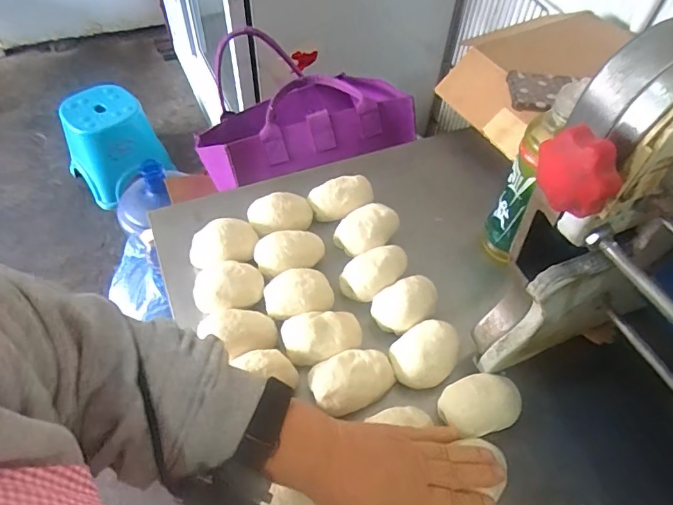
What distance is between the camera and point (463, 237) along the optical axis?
0.637m

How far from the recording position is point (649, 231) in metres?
0.368

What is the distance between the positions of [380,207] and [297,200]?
104 millimetres

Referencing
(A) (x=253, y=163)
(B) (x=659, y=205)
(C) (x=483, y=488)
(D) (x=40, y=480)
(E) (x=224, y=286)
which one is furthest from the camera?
(A) (x=253, y=163)

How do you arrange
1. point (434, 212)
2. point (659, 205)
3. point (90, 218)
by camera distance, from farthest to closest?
point (90, 218)
point (434, 212)
point (659, 205)

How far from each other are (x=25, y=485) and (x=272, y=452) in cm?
17.9

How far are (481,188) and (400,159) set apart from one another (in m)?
0.121

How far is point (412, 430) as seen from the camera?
0.422m

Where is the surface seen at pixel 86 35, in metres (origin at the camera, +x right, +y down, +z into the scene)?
(-1.059, -0.920, 2.078)

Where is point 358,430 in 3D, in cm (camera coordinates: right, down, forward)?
(1.7, 14.1, 38.7)

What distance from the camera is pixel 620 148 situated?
251mm

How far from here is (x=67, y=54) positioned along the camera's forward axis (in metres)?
2.140

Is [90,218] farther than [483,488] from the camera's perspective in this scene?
Yes

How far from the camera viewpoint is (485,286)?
0.592 metres

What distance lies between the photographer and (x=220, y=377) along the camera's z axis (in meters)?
0.336

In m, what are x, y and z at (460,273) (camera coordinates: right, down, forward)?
(0.153, 0.026, 0.605)

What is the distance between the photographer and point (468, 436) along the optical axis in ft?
1.433

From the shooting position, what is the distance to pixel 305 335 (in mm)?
491

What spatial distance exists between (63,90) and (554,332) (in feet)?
6.626

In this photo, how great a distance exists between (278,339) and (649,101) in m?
0.373

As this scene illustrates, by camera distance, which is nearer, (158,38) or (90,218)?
(90,218)

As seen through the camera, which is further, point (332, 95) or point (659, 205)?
point (332, 95)

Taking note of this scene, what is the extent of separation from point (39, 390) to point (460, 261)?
48.6 cm
